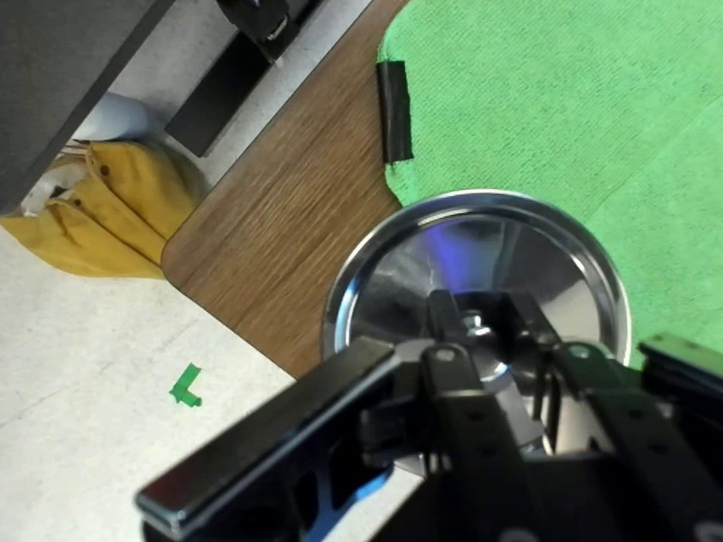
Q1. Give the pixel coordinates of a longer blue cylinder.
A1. I can't tell, because I don't see any longer blue cylinder.

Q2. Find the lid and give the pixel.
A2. (468,260)

